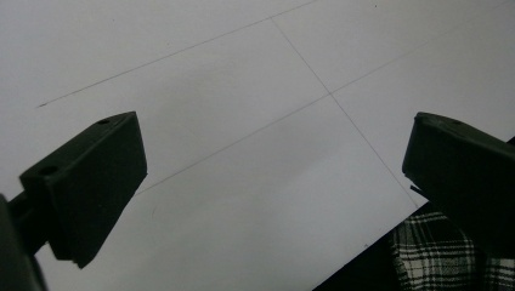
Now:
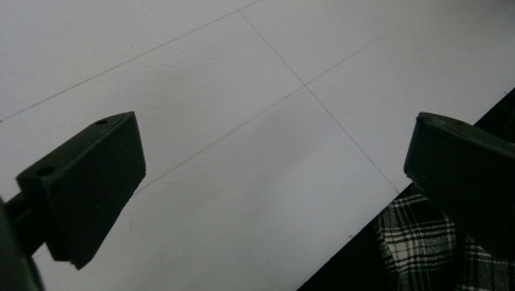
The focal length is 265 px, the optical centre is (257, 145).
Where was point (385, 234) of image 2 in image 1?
[400, 250]
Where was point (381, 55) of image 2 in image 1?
[409, 71]
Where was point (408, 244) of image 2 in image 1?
[424, 262]
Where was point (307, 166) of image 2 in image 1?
[327, 173]
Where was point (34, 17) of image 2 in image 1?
[83, 11]
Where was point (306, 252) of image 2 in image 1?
[319, 258]
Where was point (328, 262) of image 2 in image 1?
[340, 270]
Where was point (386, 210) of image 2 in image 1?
[402, 225]
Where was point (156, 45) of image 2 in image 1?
[190, 44]
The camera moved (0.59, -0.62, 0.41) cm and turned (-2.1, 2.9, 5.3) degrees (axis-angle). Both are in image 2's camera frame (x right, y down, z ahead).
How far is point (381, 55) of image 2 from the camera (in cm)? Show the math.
Match in image 1: (409, 71)
Lens distortion: small
With the camera's turn undone = (409, 71) rotated by (2.1, -2.9, -5.3) degrees = (386, 50)
Shift in x = 386 - 381 = 5 px, too small to triangulate
Estimated depth ≈ 23.3 cm
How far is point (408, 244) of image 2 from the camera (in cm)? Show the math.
Match in image 1: (424, 262)
Lens distortion: small
With the camera's turn undone = (424, 262) rotated by (2.1, -2.9, -5.3) degrees = (413, 233)
Shift in y = 233 - 244 = -11 px
Pixels from centre = 233 - 145 = 88 px
Depth = (focal length × move down - pixels from centre × move ahead) / shift = (265 × (-0.62) - 88 × 0.41) / (-11) = (-164.3 - 36.08) / (-11) = -200.38 / (-11) = 18.2 cm
